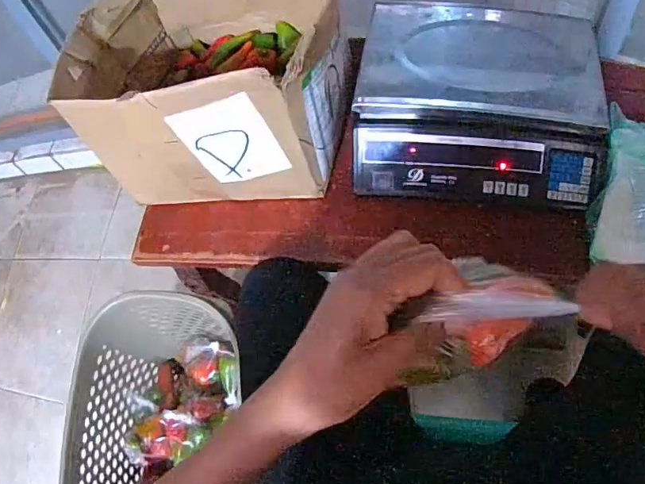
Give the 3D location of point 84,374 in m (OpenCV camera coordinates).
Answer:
(-0.392, 0.194, 0.702)

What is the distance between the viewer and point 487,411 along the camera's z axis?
0.478m

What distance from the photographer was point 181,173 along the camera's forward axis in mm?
692

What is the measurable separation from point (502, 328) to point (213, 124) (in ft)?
1.314

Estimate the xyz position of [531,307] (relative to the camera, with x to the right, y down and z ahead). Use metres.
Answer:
(0.110, 0.033, 0.241)

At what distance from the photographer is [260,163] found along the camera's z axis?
616 mm

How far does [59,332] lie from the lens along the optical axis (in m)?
1.226

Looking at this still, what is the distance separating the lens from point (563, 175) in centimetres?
59.3

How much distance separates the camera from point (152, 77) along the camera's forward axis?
0.810 m

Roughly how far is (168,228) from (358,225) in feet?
1.003

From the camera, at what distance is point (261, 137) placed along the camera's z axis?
573 millimetres

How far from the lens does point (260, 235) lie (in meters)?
0.704

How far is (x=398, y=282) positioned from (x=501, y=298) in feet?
0.184

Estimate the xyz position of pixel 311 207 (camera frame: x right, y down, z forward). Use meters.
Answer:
(-0.016, -0.050, 0.701)

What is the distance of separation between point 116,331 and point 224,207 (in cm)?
27.4

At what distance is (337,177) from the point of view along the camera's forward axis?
711 millimetres
